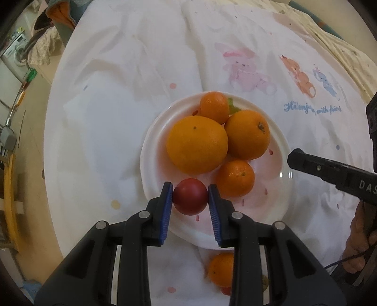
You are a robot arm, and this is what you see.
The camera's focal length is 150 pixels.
What is the depth value of the red plum at (190, 199)? Answer in a sentence.
The distance between the lens and the red plum at (190, 199) is 10.8 centimetres.
Determine whether the plate at (278, 188) or the spot at (301, 99) is closer to the camera. Answer in a sentence.
Of the plate at (278, 188) and the spot at (301, 99), the shallower in depth is the plate at (278, 188).
Can you tell how far the spot at (152, 143) is from the camera? Answer in a sentence.
The camera sees the spot at (152, 143) at a depth of 15.7 centimetres.
From the camera's point of view, which is nearer: the spot at (133, 108) or the spot at (146, 161)? Answer in a sentence.
Between the spot at (146, 161) and the spot at (133, 108), the nearer to the camera turns out to be the spot at (146, 161).
